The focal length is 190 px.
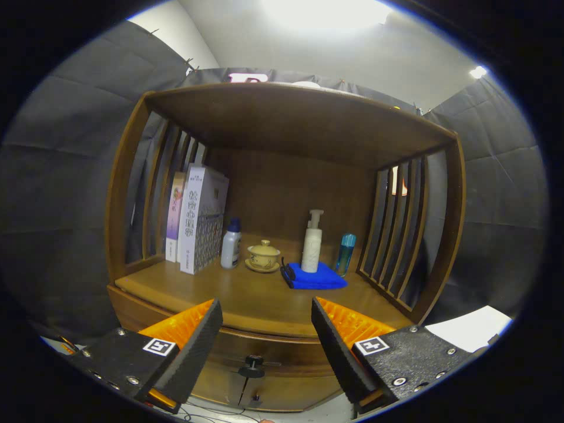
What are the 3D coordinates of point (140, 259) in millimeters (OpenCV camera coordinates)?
(-290, 111, 305)

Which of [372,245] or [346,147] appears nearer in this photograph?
[346,147]

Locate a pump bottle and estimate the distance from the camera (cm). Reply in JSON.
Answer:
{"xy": [312, 242], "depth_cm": 46.4}

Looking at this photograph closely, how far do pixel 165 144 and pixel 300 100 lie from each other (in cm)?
29.2

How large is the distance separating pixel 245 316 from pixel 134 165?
0.881m

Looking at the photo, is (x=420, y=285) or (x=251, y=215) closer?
(x=251, y=215)

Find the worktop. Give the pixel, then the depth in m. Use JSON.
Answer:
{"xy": [249, 299], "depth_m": 0.296}

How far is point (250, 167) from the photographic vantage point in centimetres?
55.2

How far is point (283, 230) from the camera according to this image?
54.9 cm

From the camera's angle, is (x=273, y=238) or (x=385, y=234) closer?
(x=385, y=234)

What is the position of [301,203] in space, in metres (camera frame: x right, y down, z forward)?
(0.057, -0.026, 0.551)

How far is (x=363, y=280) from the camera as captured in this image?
45.6 centimetres

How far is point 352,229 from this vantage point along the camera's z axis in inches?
21.66

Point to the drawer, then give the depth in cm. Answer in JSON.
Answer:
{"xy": [267, 352], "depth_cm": 19.4}

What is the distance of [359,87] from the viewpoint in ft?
3.345

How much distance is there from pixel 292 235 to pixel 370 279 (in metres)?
0.263

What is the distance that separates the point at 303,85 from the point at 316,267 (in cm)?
44.2

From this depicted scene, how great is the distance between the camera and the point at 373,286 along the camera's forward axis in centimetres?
40.5

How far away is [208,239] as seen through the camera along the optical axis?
1.354 feet

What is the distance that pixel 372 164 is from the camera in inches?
19.29
